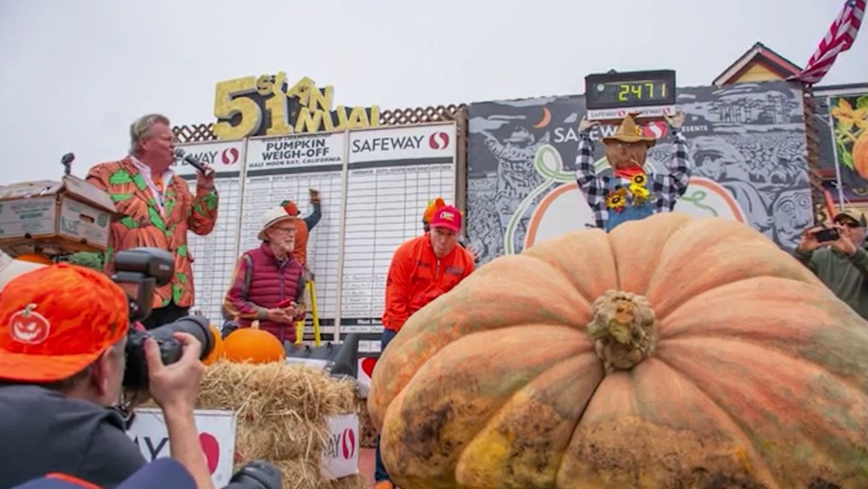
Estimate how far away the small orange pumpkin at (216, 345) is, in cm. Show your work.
Edge pixels: (217, 327), (208, 365)
Real span ≈ 18.8 cm
Span in the image = √((217 − 208)² + (365 − 327)²) = 39 px
Focal length ≈ 720 px
Distance = focal length × real span / span in the image = 720 × 18.8 / 39 = 347.1 cm
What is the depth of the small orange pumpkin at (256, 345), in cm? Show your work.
Edge pixels: (221, 344), (284, 348)
Real span ≈ 32.1 cm
Span in the image = √((284 − 221)² + (348 − 344)²) = 63 px
Distance = focal length × real span / span in the image = 720 × 32.1 / 63 = 366.9 cm
